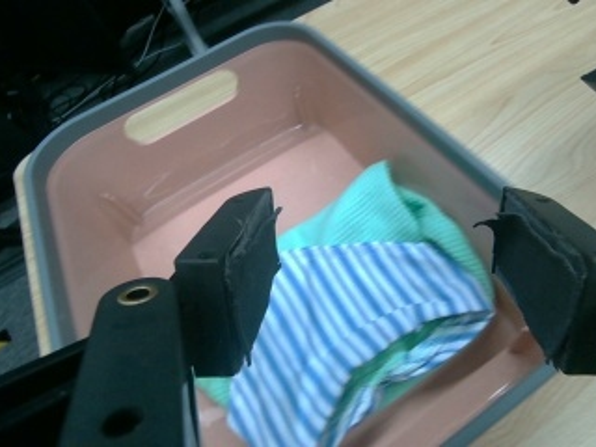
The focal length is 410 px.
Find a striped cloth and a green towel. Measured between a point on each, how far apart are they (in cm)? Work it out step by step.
Striped cloth: pixel (358, 293), depth ≈ 21.9 cm
Green towel: pixel (379, 213), depth ≈ 23.9 cm
Difference across the image ≈ 4.5 cm
Depth difference = 23.9 − 21.9 = 2.0 cm
Straight-line distance = √(difference across the image² + depth difference²) = √(4.5² + 2.0²) = 4.9 cm
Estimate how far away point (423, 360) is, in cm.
19.9
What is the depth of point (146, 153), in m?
0.284
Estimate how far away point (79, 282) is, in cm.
20.5
